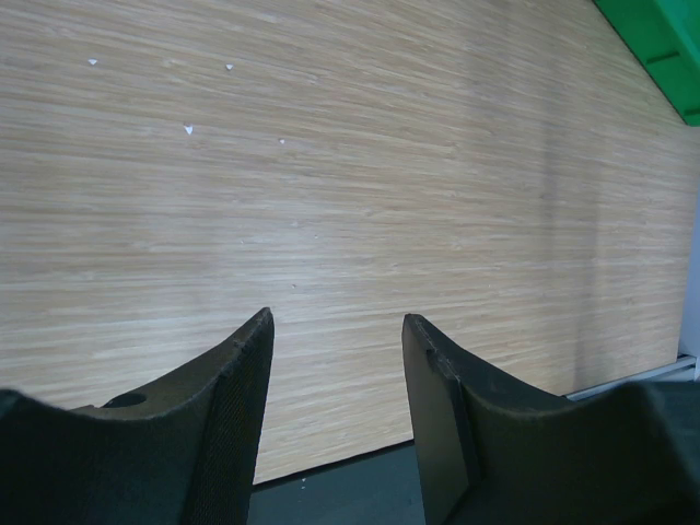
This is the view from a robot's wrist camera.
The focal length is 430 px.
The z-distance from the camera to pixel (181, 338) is 0.296 m.
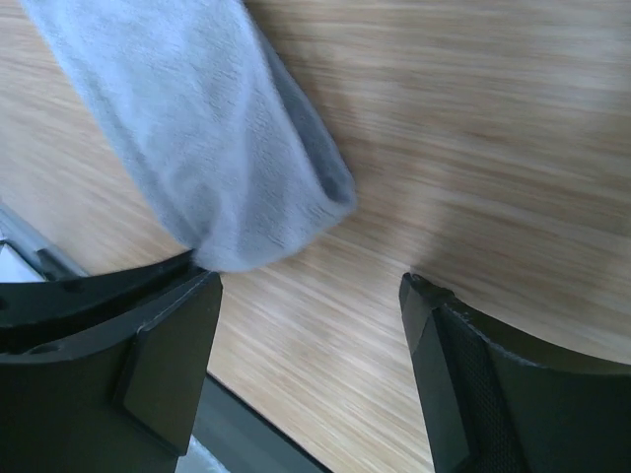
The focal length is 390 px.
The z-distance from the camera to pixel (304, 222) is 0.155 m.
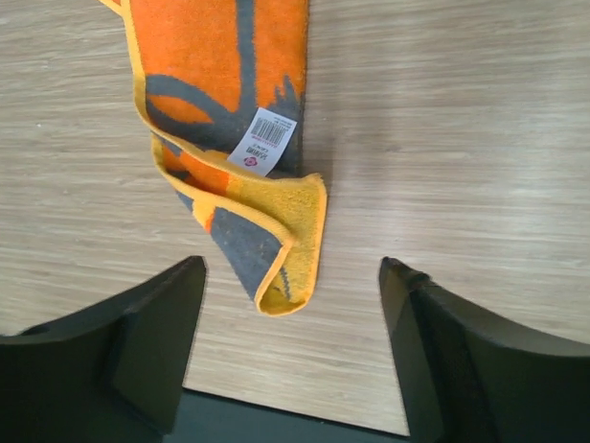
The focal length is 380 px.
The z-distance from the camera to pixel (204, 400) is 0.380 m.
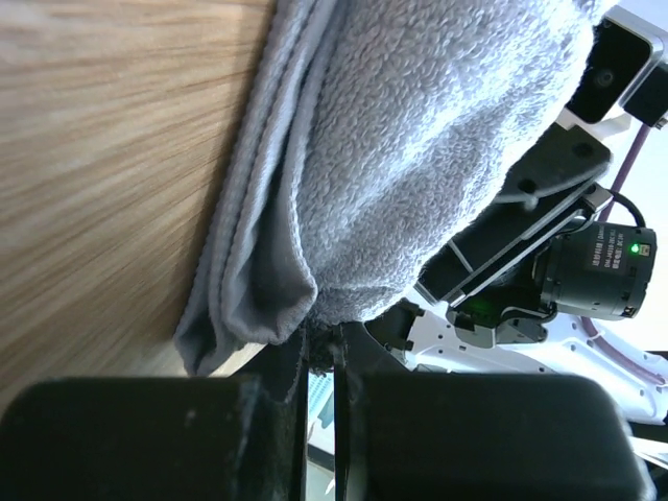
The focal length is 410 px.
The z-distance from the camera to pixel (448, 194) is 0.111 m.
